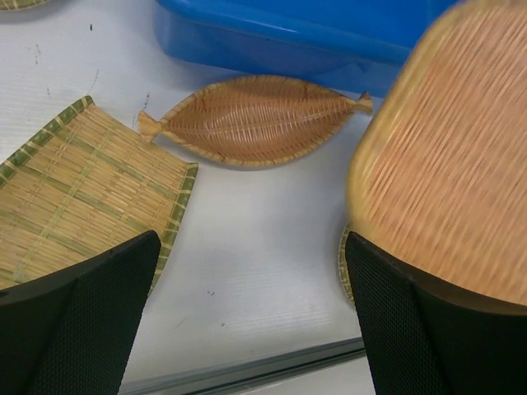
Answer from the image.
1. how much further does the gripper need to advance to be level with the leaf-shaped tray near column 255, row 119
About 247 mm.
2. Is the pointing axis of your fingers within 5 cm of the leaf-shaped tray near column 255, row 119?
No.
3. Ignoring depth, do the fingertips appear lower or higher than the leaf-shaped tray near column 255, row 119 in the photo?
Lower.
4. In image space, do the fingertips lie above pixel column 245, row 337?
Yes.
